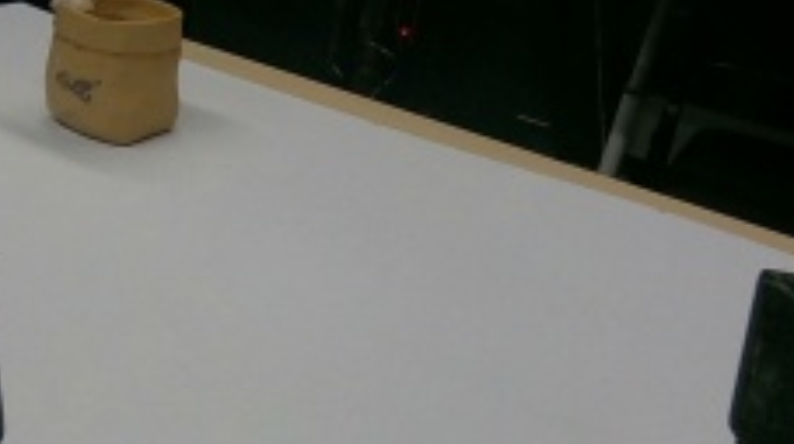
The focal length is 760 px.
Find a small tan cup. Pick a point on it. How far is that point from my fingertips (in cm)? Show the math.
Where the fingertips would meet: pixel (359, 291), depth ≈ 11.2 cm
Small tan cup: pixel (117, 40), depth ≈ 43.3 cm
Forward = object depth − fingertip depth = 43.3 − 11.2 = 32.1 cm
Right of the fingertips ≈ -11.3 cm
Down from the fingertips ≈ -12.4 cm
Straight-line distance = √(forward² + right² + down²) = √(32.1² + (-11.3)² + (-12.4)²) = 36.2 cm
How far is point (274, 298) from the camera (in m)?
0.339
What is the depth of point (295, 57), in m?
2.127
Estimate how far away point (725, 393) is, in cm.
31.4
